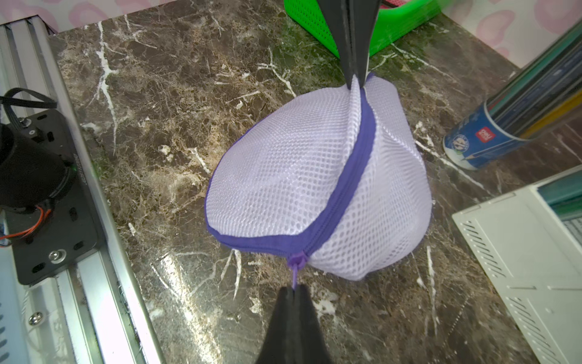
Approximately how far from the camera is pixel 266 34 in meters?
0.376

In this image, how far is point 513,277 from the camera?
0.699 feet

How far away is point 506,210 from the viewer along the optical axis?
20.4cm

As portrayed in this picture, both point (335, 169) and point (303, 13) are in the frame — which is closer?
point (335, 169)

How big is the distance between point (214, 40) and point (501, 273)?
0.509 m

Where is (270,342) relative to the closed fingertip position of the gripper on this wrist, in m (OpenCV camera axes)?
(-0.006, -0.004, -0.032)

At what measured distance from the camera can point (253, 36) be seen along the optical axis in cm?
37.1

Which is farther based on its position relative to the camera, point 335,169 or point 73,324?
point 73,324

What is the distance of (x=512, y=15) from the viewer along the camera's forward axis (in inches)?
15.71

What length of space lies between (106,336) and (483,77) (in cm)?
64.8

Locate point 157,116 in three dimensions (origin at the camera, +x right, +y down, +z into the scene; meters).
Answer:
(-0.187, -0.088, 0.289)

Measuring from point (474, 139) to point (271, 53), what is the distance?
32.7 centimetres

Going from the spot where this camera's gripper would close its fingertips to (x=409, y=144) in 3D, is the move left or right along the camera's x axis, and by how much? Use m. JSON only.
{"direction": "right", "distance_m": 0.076}

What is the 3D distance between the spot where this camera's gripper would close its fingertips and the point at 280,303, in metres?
0.016

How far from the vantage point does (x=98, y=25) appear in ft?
1.152

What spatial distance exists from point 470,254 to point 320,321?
0.198 metres

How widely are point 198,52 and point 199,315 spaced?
1.193 feet

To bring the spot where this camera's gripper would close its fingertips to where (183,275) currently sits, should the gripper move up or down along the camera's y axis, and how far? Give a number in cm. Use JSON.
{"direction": "down", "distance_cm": 4.1}

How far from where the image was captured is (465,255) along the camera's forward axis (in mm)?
246

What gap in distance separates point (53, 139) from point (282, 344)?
14.40 inches

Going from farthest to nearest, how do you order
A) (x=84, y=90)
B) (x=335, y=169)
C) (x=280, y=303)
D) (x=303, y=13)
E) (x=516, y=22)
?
1. (x=516, y=22)
2. (x=303, y=13)
3. (x=84, y=90)
4. (x=335, y=169)
5. (x=280, y=303)

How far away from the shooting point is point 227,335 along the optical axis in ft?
0.650

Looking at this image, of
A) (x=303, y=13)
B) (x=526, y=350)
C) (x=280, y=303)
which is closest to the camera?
(x=280, y=303)

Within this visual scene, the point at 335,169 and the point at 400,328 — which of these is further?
the point at 400,328

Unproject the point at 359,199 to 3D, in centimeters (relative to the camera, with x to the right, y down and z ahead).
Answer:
(3.4, 0.7, 9.9)

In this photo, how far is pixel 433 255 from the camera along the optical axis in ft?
0.798

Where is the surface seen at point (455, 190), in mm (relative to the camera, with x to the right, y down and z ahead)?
(229, 10, 279)
